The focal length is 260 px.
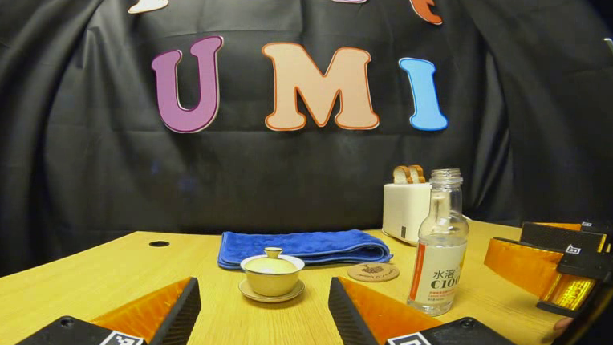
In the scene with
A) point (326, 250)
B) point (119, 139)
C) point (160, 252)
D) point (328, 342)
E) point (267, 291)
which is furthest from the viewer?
point (119, 139)

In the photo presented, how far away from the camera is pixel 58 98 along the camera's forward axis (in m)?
0.457

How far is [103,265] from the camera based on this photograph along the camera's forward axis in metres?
0.331

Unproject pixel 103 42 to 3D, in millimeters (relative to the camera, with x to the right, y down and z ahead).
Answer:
(-663, -516, 555)

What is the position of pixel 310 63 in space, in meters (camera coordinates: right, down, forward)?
(0.023, -0.362, 0.696)

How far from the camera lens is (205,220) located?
678 mm

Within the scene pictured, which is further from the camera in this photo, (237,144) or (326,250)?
(237,144)

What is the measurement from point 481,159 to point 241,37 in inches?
36.63

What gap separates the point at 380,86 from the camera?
0.739 meters

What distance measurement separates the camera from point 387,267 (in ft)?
1.322

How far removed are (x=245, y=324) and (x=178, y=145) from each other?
0.590 meters

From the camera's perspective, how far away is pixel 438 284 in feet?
0.725

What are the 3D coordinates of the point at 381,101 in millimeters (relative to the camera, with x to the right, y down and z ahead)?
(235, -243, 738)

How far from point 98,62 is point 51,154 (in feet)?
1.229

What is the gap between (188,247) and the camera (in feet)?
1.782

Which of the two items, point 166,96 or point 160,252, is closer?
point 160,252

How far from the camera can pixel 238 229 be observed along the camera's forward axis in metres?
0.697

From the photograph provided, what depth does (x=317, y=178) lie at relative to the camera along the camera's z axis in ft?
2.345

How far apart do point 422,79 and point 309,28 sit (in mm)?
415

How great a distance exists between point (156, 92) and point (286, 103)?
402 mm

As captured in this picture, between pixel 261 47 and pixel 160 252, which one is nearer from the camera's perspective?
pixel 160 252

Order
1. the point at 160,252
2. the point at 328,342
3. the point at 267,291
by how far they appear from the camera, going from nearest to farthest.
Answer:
1. the point at 328,342
2. the point at 267,291
3. the point at 160,252

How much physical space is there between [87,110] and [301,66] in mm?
675
